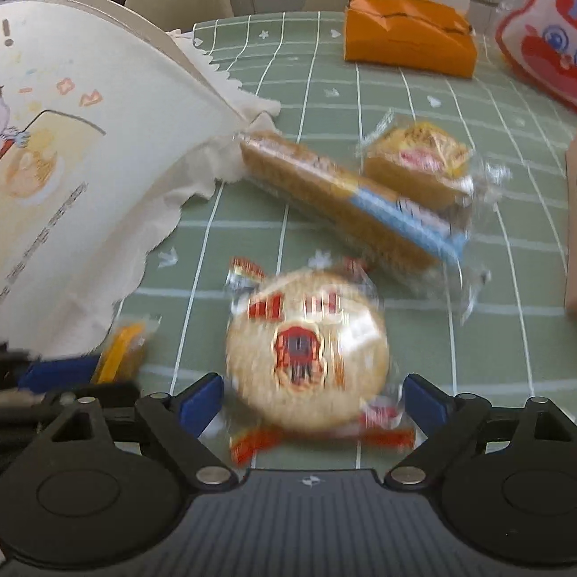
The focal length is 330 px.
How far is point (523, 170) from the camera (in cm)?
22.8
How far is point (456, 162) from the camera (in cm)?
18.3
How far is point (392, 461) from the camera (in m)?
0.14
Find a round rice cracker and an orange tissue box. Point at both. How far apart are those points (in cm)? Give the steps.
Round rice cracker: pixel (306, 369), depth ≈ 12.1 cm
Orange tissue box: pixel (424, 34), depth ≈ 25.9 cm
Offset across the image ≈ 33.8 cm
Depth offset = 25.9 - 12.1 = 13.8 cm
Straight-line distance = √(offset across the image² + depth offset²) = √(33.8² + 13.8²) = 36.5 cm
